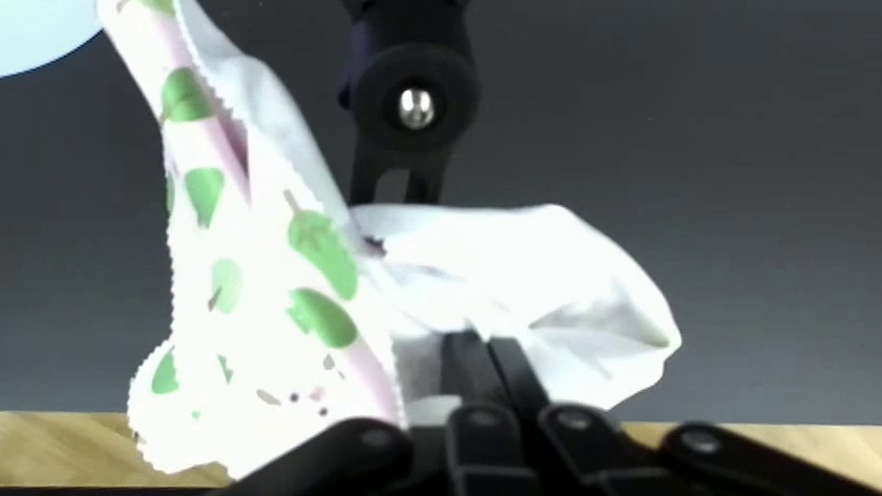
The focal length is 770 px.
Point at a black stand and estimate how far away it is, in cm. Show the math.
Location: (415, 63)
Edge pixels: (346, 79), (476, 72)
Apparent span = √((476 - 346)² + (79 - 72)²) = 130 px
Physical span ≈ 2.5 cm
Depth = focal length × physical span / apparent span = 770 × 2.5 / 130 = 14.8 cm
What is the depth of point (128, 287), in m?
0.494
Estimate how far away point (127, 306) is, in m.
0.505
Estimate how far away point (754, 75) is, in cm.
39.7
